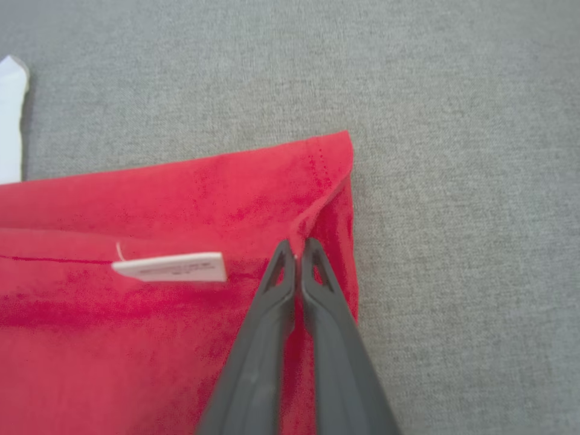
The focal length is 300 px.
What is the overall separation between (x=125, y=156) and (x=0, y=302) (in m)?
0.078

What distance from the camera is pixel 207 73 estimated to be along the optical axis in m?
0.155

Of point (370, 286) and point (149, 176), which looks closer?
point (370, 286)

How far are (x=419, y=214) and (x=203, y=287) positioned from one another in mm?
90

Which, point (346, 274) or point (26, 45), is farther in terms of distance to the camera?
point (26, 45)

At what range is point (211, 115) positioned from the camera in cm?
14.6

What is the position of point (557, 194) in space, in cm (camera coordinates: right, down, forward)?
(10.9, -1.0, 11.1)

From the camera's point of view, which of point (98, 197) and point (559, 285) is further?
point (98, 197)

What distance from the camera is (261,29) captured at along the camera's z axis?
0.532 feet

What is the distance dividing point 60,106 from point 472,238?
0.688 feet

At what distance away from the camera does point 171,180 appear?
0.131 meters

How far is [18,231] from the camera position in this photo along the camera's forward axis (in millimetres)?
125

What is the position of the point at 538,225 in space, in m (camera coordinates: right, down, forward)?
(0.098, 0.003, 0.109)

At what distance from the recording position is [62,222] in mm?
131

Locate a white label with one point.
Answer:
[172, 267]

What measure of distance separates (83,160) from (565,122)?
221 millimetres

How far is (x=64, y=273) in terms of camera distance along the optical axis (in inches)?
4.70

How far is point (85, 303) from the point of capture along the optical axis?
0.386 ft
